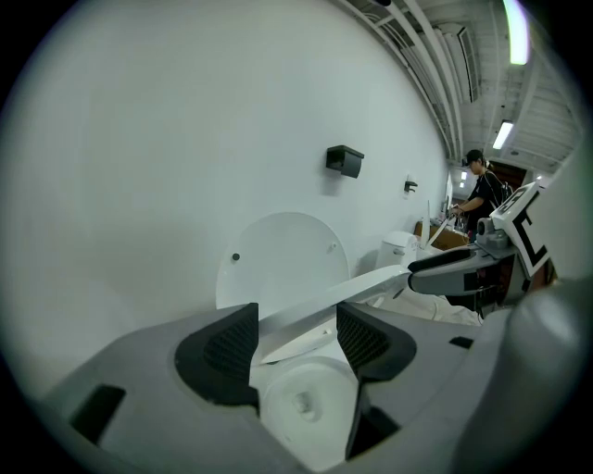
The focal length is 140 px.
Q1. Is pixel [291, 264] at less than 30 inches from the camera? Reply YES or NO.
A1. YES

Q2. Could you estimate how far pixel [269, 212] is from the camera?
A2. Somewhere near 587 millimeters.

